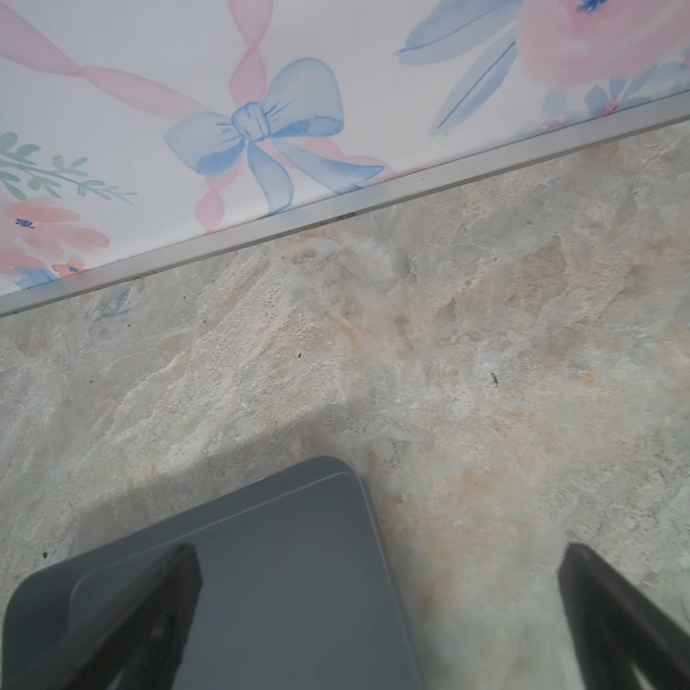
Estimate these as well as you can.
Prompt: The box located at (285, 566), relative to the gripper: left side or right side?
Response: left

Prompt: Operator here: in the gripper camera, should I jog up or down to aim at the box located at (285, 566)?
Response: down

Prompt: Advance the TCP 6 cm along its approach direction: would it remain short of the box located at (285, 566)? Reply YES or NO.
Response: YES

